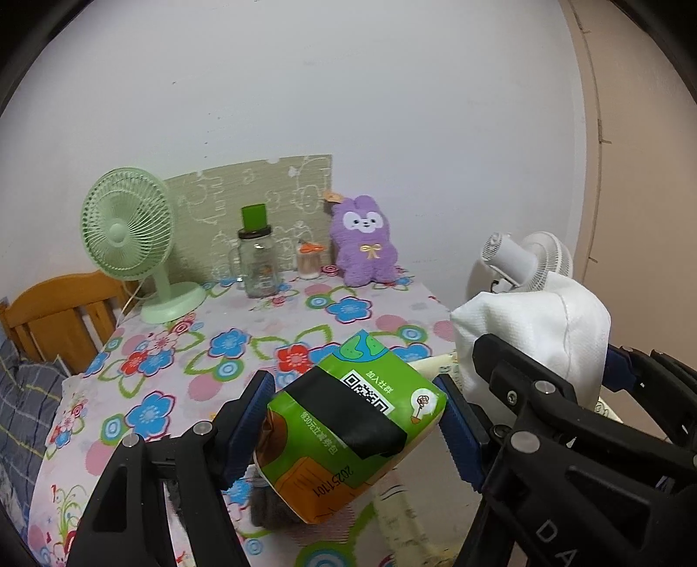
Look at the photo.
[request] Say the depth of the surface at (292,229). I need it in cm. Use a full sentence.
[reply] From the lens, the surface at (292,229) is about 63.1 centimeters away.
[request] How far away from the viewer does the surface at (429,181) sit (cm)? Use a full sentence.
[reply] From the lens, the surface at (429,181) is about 64.7 centimeters away.
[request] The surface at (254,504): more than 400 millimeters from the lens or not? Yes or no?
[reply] no
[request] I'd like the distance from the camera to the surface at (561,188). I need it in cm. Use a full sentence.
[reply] The surface at (561,188) sits 73.5 centimeters from the camera.
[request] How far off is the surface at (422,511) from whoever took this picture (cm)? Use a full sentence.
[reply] Relative to the camera, the surface at (422,511) sits at a depth of 17.0 centimeters.
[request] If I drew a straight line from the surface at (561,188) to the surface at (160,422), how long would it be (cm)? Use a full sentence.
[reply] The surface at (160,422) lies at a distance from the surface at (561,188) of about 131.9 centimeters.
